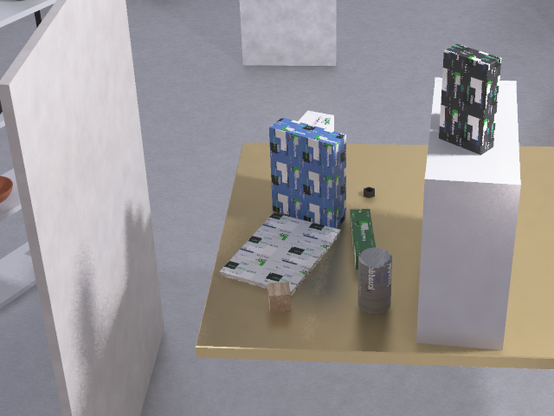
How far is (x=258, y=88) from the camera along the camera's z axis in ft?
14.34

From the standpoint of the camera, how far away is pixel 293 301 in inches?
83.33

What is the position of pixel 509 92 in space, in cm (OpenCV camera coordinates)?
(46.1, -22.9, 206.3)

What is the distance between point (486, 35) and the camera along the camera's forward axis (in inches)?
187.00

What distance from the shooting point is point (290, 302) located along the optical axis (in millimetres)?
2077

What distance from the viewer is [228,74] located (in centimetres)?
450.2

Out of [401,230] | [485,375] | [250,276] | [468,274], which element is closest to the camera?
[468,274]

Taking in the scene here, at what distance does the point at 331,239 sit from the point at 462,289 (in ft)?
1.44

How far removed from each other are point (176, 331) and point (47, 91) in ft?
4.17

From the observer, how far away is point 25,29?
498.9 cm

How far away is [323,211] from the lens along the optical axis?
2.31 metres

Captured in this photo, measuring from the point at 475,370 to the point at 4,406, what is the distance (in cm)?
128.6

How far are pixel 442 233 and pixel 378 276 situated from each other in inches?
8.36

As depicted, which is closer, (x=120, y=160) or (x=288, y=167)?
(x=288, y=167)

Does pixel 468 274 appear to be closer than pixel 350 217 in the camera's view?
Yes

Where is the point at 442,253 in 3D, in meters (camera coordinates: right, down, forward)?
(0.299, 0.082, 1.873)

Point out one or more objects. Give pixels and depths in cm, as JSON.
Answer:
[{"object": "box", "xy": [361, 231], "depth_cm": 225.7}]

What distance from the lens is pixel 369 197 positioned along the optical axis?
243.3 cm
